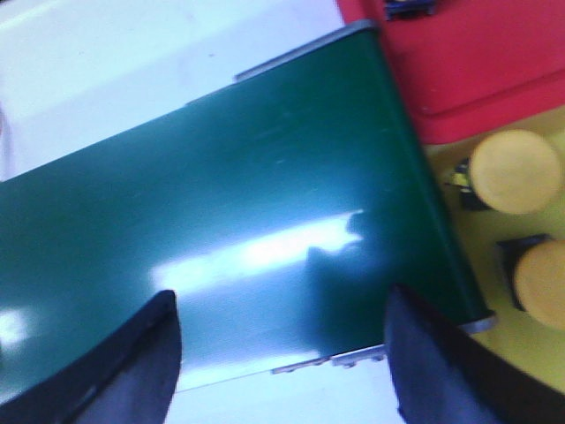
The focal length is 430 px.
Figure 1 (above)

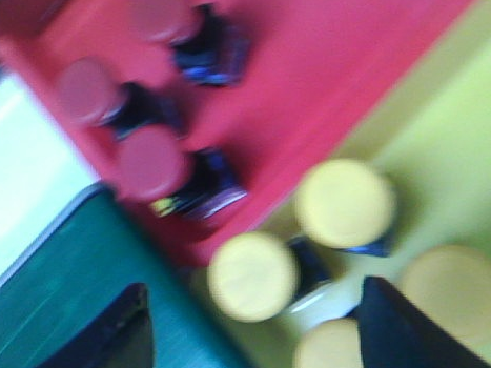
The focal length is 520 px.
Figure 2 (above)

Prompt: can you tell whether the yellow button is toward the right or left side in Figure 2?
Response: Right

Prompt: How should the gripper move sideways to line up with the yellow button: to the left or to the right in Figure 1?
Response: Right

